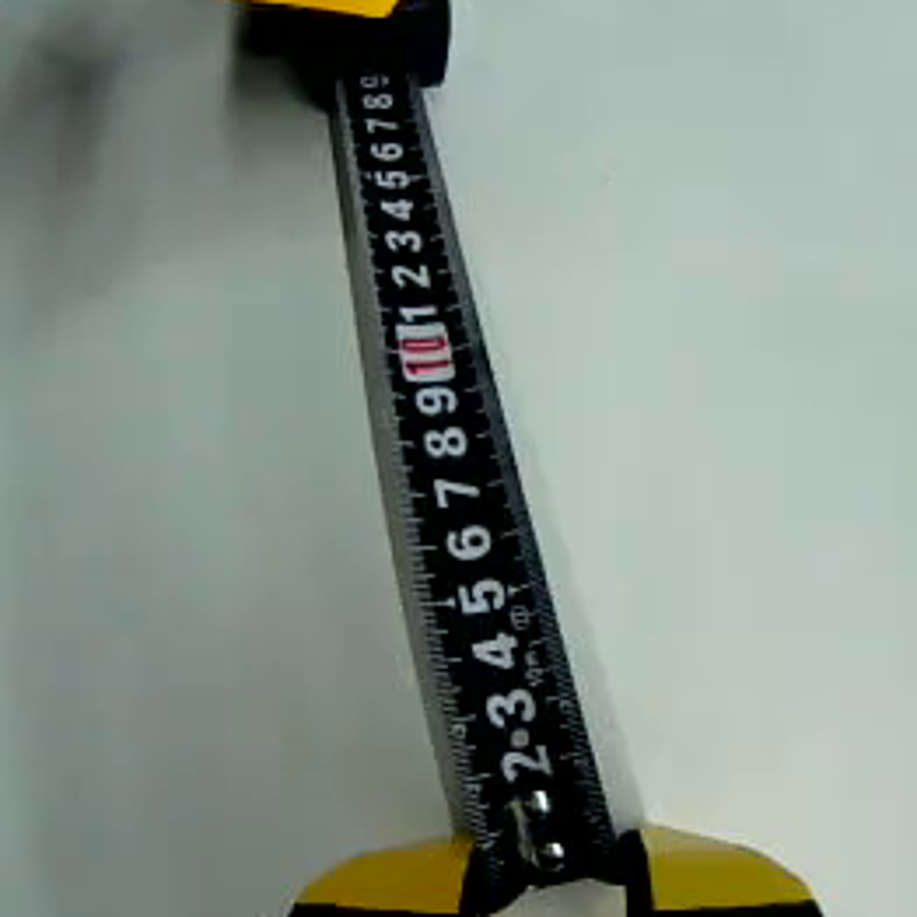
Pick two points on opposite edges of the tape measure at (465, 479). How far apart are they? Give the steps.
Actual size ≈ 2.3 cm
Edges: (386, 500), (512, 467)
Size in pixels = √((512 - 386)² + (500 - 467)²) = 130 px
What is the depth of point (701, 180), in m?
0.175
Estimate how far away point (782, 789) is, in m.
0.130
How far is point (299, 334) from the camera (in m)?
0.161
